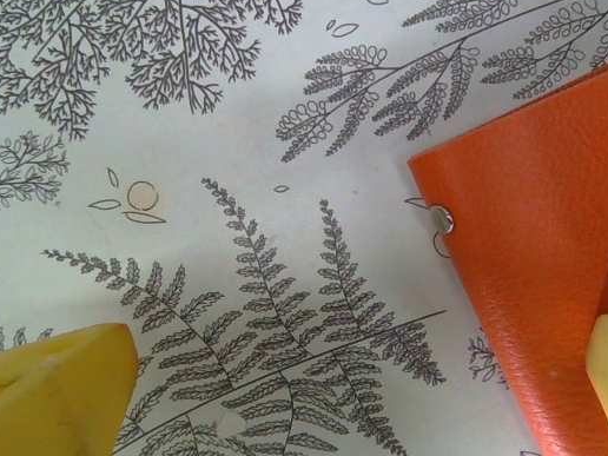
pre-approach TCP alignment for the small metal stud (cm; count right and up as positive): 2, 2
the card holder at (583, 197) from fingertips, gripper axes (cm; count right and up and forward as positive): 4, 3, 1
